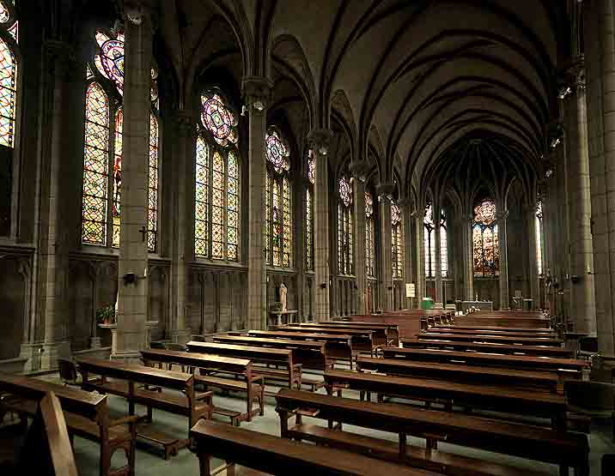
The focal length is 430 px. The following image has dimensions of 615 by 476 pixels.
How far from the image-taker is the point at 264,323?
44.3 feet

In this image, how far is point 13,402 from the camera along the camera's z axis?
209 inches

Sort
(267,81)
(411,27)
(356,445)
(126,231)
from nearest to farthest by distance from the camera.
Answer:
(356,445) < (126,231) < (267,81) < (411,27)

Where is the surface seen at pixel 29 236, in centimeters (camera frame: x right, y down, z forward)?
(-742, -5, 1150)

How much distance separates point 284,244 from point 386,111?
1035cm

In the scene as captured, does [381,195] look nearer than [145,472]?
No

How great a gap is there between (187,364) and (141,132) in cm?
564

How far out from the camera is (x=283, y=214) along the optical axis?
2364 cm

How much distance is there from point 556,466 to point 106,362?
579cm

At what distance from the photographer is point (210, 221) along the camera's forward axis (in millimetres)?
18531

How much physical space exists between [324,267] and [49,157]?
34.0 ft

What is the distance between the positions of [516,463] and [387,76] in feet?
67.6

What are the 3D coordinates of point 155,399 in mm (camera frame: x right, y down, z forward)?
(-1877, 1988, 5305)

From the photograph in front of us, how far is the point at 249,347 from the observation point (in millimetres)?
7281

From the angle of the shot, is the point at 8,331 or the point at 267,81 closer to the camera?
the point at 8,331

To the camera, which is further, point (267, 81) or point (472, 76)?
point (472, 76)

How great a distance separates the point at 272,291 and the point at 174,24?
12.7 meters

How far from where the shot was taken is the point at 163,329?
623 inches

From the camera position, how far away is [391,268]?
91.9 feet

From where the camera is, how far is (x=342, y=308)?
29.1 m

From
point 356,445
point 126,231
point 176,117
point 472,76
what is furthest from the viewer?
point 472,76

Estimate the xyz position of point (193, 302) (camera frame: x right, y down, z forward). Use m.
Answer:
(-4.55, 2.58, 17.23)

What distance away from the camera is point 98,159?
45.5 feet
